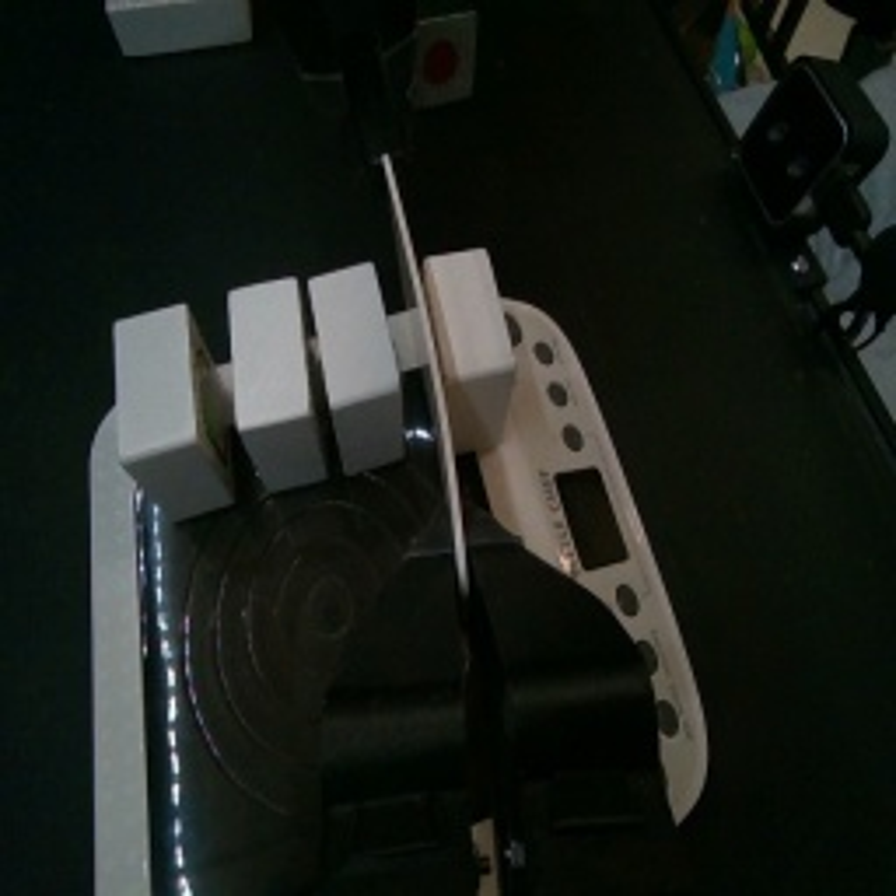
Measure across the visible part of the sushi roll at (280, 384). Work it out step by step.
Real span ≈ 2.3 cm
Opposite edges: (234, 391), (307, 381)
Span in the image = √((307 − 234)² + (391 − 381)²) = 74 px
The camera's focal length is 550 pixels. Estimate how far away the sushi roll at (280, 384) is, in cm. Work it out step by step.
Distance = focal length × real span ÷ span in the image = 550 × 2.3 ÷ 74 = 17.1 cm
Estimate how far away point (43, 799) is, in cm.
17.9
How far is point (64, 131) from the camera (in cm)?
28.0
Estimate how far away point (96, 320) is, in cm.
24.3
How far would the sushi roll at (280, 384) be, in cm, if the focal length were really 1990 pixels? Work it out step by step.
Distance = focal length × real span ÷ span in the image = 1990 × 2.3 ÷ 74 = 61.9 cm
